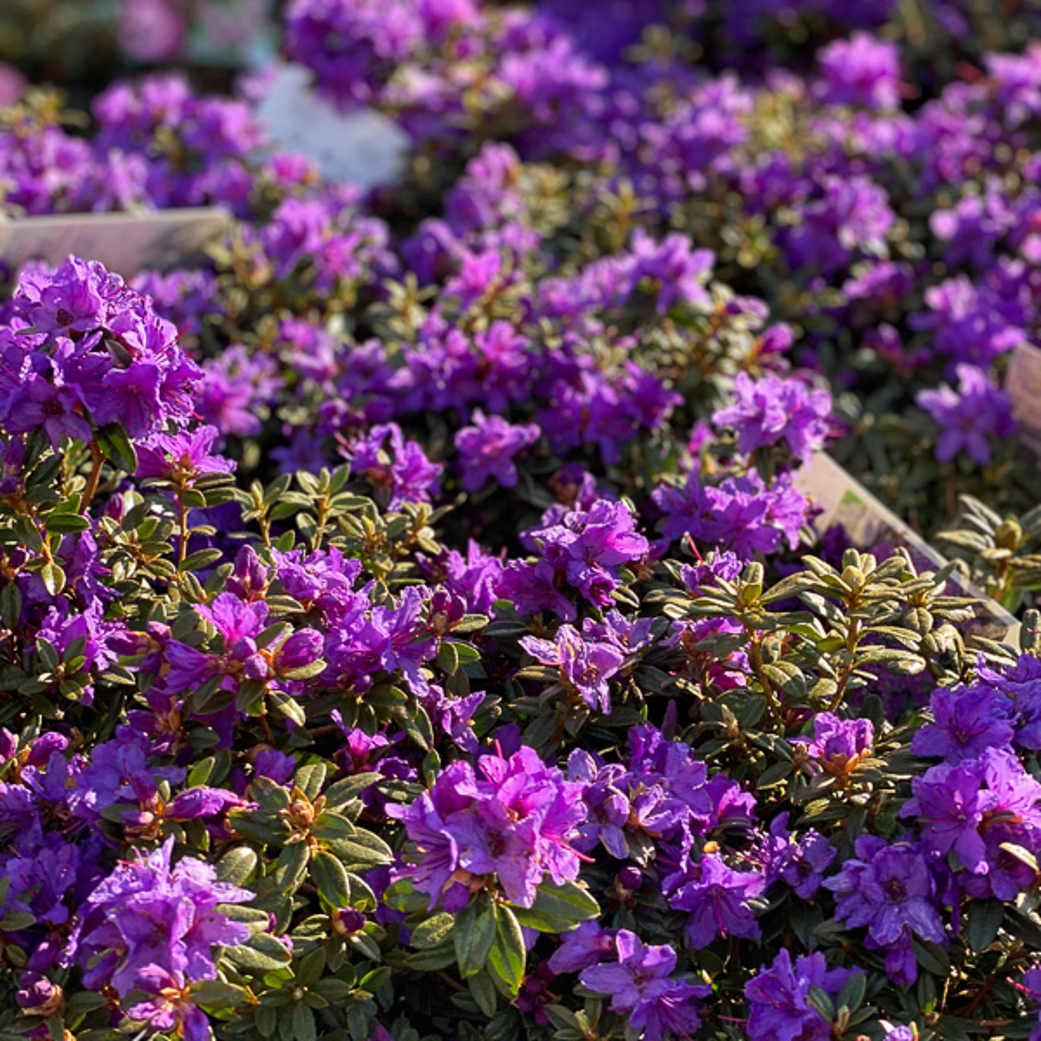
how long is the purple flower bud at (200, 804)
Answer in cm. Use a full sentence. The longest visible dimension of the purple flower bud at (200, 804) is 2.1 cm.
Ignore everything else; how wide is the purple flower bud at (200, 804) (cm)? Use a full sentence. The purple flower bud at (200, 804) has a width of 0.8 cm.
Length of the green leaf at (507, 949) (cm)? Use a full sentence. Based on the photo, the length of the green leaf at (507, 949) is estimated at 2.5 cm.
What is the distance between the camera and the nursery tag at (890, 531) (cm)? Use a full sentence. The nursery tag at (890, 531) lies at roughly 71.8 cm from the camera.
What's the straight distance from the nursery tag at (890, 531) over to the green leaf at (507, 949) (cm)? Use a full sentence. Going straight from the nursery tag at (890, 531) to the green leaf at (507, 949) covers 26.0 cm.
